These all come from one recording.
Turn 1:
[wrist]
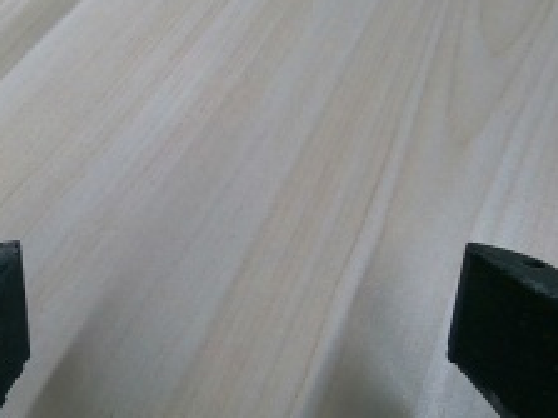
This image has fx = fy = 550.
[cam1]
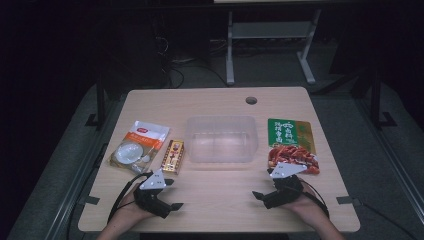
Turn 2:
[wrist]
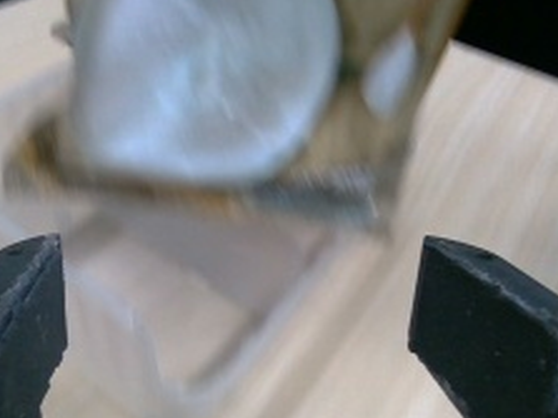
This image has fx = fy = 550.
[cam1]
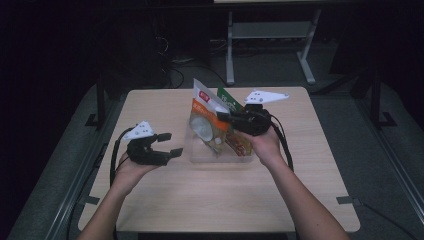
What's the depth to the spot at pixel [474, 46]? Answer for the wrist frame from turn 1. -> It's 0.179 metres away.
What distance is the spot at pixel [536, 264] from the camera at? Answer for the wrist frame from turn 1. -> That's 0.091 metres.
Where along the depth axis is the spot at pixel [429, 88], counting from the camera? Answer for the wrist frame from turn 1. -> I'd estimate 0.166 metres.
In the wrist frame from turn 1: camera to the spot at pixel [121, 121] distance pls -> Depth: 0.141 metres.
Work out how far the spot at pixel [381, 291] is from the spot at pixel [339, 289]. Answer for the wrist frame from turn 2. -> That's roughly 0.024 metres.
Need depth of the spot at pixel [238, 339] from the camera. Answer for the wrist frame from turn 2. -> 0.264 metres from the camera.
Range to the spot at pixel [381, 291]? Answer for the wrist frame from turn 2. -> Roughly 0.310 metres from the viewpoint.
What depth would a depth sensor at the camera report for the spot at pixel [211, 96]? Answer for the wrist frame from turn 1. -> I'd say 0.151 metres.
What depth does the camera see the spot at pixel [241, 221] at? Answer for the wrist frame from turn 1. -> Depth: 0.132 metres.
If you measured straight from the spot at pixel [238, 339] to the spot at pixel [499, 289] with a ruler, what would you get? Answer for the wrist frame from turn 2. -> Looks like 0.194 metres.
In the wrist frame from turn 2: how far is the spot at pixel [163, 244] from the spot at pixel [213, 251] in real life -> Around 0.028 metres.
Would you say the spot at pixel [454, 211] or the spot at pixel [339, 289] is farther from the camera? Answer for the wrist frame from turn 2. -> It would be the spot at pixel [454, 211].
